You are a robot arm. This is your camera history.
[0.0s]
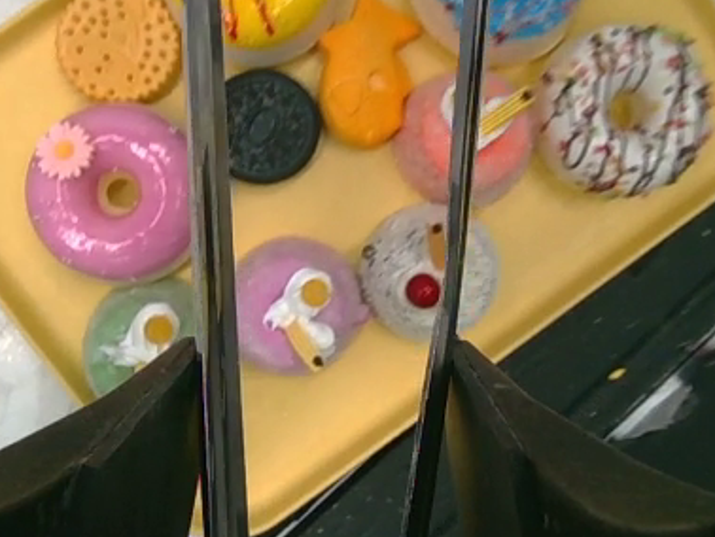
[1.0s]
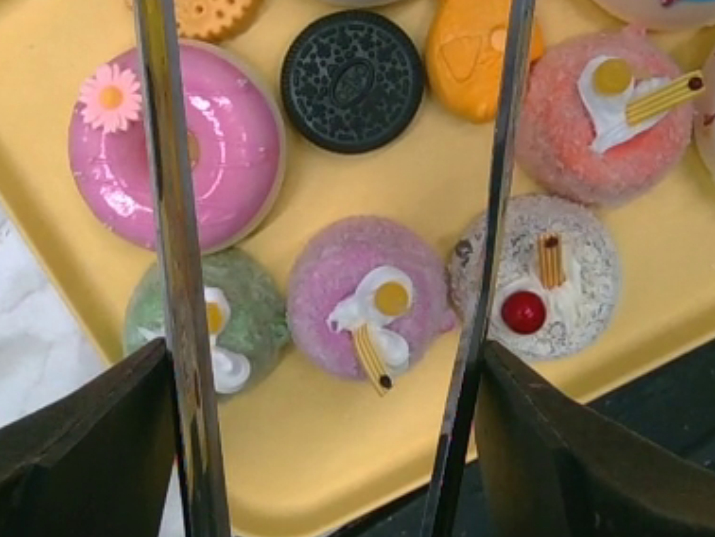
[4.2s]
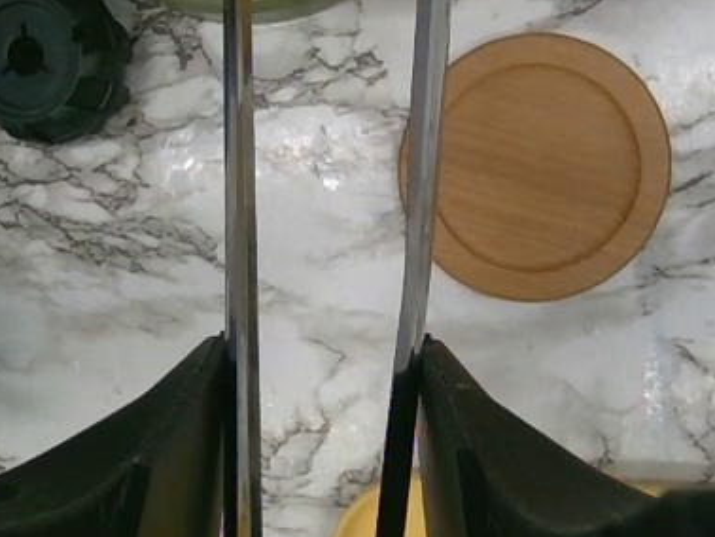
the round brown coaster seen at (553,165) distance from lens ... 0.248 metres.
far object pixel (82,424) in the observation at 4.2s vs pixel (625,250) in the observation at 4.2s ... Pixel (82,424) in the observation at 4.2s.
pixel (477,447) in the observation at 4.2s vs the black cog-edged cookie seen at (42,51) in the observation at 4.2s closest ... Pixel (477,447) in the observation at 4.2s.
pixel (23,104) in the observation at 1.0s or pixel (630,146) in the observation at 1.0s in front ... Pixel (630,146) in the observation at 1.0s.
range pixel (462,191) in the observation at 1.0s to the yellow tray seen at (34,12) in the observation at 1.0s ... 0.157 metres.
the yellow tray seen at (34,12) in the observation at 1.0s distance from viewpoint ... 0.249 metres.
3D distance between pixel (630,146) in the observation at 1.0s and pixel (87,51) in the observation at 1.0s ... 0.179 metres.
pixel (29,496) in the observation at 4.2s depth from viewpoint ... 0.073 metres.
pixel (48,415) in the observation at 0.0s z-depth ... 0.304 metres.
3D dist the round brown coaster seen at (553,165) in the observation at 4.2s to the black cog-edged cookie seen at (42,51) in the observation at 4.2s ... 0.177 metres.
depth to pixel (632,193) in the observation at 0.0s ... 0.291 metres.
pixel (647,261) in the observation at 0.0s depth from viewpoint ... 0.322 metres.
